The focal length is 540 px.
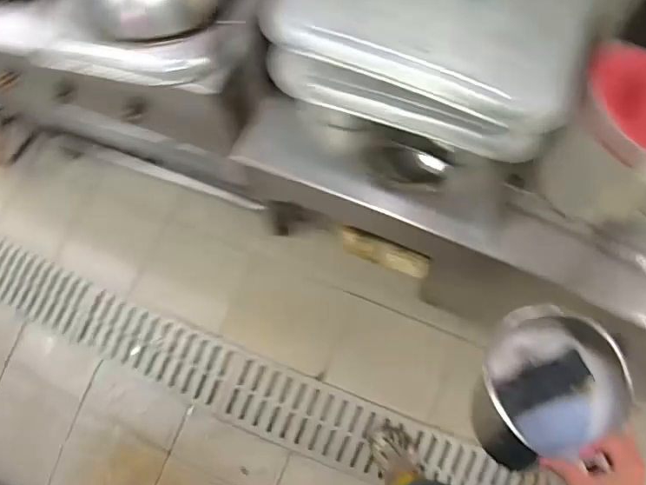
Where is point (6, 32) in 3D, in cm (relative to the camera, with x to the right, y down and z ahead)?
(-56.8, -39.8, 79.9)

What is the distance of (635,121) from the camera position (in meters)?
0.541

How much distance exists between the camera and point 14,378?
4.682ft

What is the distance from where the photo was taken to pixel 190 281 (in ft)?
4.859

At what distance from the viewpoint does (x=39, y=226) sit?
5.118ft

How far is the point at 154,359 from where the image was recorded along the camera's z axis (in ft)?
4.678

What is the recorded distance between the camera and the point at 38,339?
1462 mm

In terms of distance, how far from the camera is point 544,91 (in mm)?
553

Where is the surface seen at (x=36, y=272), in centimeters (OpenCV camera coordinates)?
(-90.9, 7.4, 152.8)

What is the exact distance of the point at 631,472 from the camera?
432mm

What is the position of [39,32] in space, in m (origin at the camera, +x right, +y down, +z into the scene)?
(-0.482, -0.375, 0.779)

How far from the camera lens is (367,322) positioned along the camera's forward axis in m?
1.448
